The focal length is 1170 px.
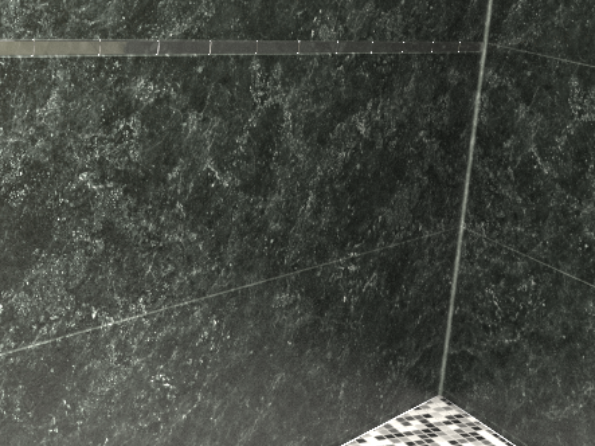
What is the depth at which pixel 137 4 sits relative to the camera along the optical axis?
7.26 feet

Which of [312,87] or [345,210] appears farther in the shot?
[345,210]

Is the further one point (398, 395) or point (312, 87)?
point (398, 395)

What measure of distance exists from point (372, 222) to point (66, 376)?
1.02 meters

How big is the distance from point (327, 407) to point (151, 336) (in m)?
0.75

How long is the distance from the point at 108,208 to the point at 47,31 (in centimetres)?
38

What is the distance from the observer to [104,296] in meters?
2.33

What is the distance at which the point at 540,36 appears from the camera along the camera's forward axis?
311 centimetres

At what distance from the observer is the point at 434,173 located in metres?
3.26

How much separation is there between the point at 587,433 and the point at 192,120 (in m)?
1.34

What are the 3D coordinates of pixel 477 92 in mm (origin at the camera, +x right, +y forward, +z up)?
(521, 3365, 379)

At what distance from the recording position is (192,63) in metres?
2.37

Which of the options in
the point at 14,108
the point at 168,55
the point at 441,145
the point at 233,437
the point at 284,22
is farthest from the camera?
the point at 441,145

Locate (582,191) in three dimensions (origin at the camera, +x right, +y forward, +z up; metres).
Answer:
(0.73, 2.97, 0.08)

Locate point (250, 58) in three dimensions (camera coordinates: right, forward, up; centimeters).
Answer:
(-10, 251, 35)

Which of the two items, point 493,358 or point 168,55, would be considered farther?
point 493,358

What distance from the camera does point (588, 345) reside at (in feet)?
9.73

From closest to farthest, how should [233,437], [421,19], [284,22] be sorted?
[284,22] → [233,437] → [421,19]

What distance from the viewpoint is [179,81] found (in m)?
2.35

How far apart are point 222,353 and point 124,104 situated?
0.68 m

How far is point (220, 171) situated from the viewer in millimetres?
2516

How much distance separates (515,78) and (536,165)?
0.26 m

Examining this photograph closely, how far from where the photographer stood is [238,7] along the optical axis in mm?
2439
